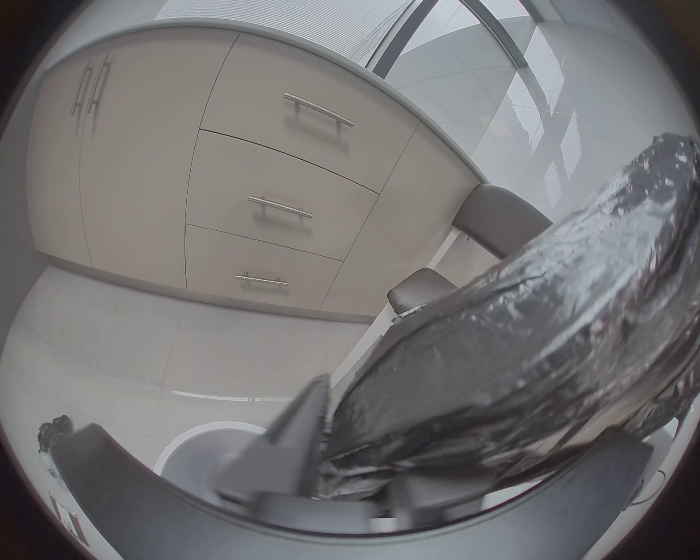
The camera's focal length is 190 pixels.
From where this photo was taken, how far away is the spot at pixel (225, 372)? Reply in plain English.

The camera is 449 millimeters from the spot at pixel (225, 372).

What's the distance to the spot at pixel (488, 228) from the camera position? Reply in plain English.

It's 484 millimeters away.

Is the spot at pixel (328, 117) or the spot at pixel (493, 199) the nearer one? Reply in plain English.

That would be the spot at pixel (328, 117).

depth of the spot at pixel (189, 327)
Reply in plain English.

Maybe 480 millimeters.

